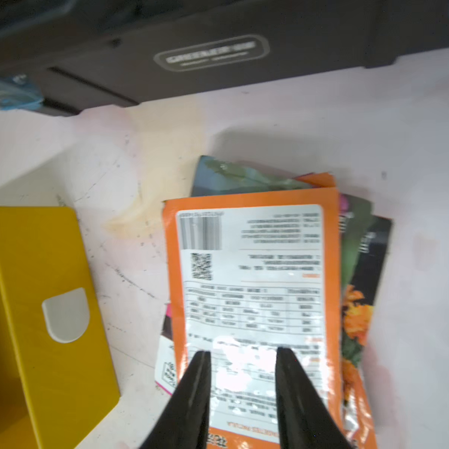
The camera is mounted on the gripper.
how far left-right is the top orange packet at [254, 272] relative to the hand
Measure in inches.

0.3 inches right.

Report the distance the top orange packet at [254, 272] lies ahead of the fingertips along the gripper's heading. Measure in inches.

2.6 inches.

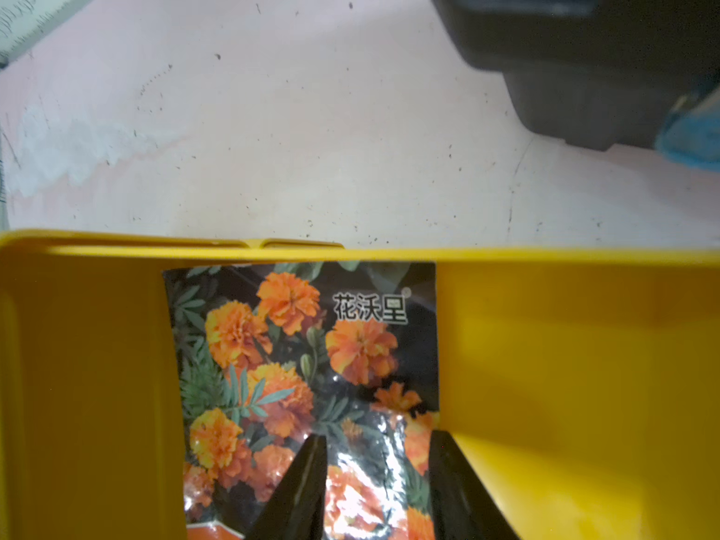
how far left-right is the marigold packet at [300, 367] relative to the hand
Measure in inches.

1.1 inches left.

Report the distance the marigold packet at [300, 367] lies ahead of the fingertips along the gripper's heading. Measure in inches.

0.9 inches.

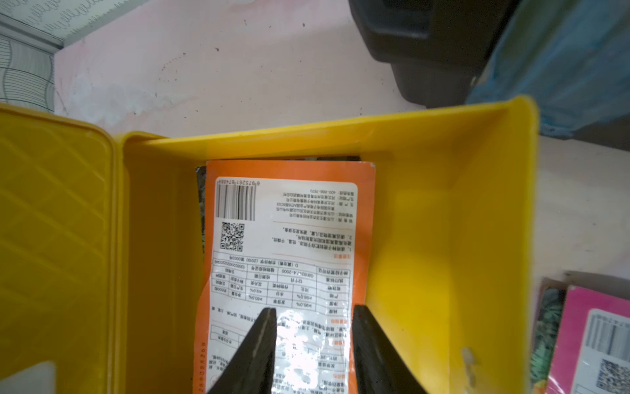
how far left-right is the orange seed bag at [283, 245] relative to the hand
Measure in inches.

0.7 inches left.

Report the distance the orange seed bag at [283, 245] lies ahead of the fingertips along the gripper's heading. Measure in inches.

1.7 inches.

